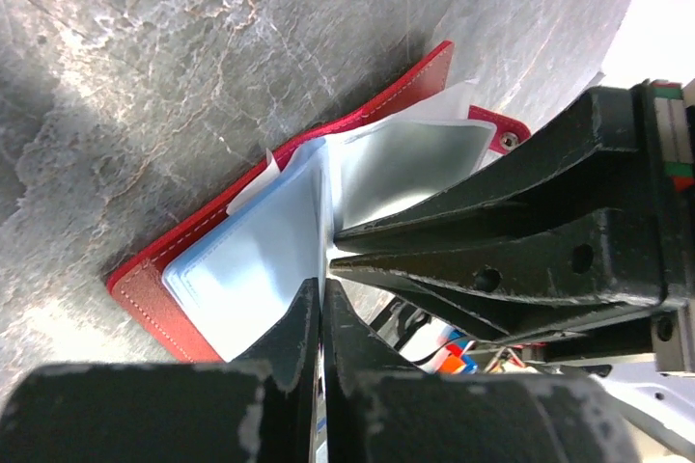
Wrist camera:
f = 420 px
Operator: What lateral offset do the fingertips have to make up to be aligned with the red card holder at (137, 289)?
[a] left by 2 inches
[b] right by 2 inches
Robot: [a] left by 2 inches
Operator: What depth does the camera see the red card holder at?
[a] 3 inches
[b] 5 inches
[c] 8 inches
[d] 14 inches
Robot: [b] 5 inches
